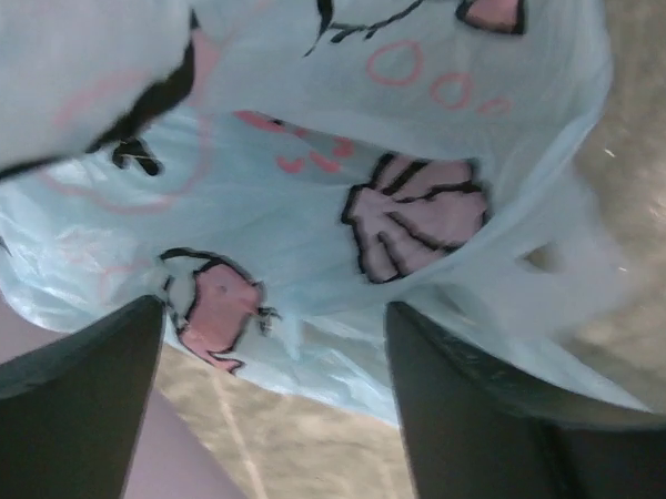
(1) hey which is further back, the surface at x=181, y=129 or the surface at x=46, y=377
Solution: the surface at x=181, y=129
(2) Less than 0.09 m between the lens and the surface at x=436, y=184?
Solution: nope
(3) Find the distance between the surface at x=649, y=312 and the surface at x=463, y=75.
Solution: 0.079 m
